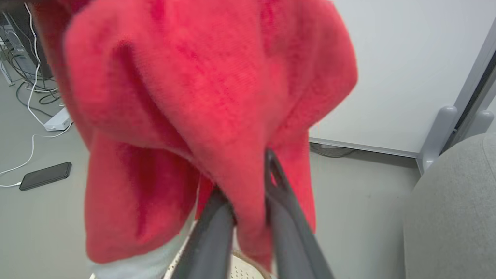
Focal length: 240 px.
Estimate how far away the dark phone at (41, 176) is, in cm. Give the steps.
Physical size ≈ 17.4 cm
Endpoints: (20, 183), (71, 168)
Size in the image = √((71 - 20)² + (183 - 168)²) = 53 px
Depth = focal length × physical size / size in the image = 240 × 17.4 / 53 = 78.8 cm
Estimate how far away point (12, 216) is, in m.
0.689
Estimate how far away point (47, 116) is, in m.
1.134
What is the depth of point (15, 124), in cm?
109.9
